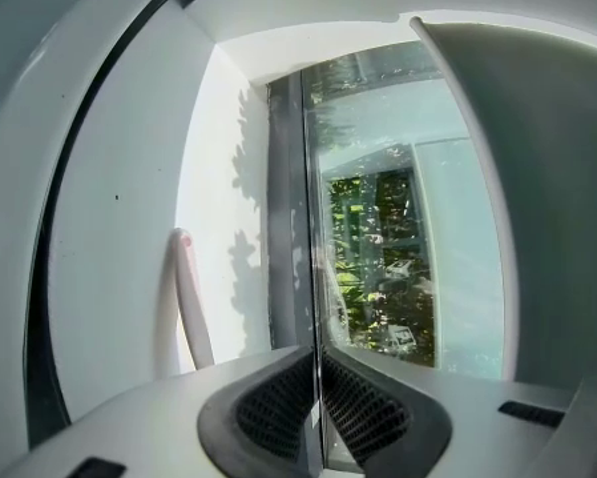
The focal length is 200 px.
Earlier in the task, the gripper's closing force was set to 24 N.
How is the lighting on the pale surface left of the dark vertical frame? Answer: It is brightly lit, with leafy-looking shadows falling across part of it.
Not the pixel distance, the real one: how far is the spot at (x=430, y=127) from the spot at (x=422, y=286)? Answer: I get 0.398 m.
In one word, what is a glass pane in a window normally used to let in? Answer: Light
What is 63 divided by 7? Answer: 63 divided by 7 is 9.
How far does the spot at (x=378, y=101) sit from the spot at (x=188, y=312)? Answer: About 0.645 m apart.
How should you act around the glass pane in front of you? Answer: Move slowly and avoid knocking or pressing hard on the glass.
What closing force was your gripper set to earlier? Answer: The closing force was set to 24 N.
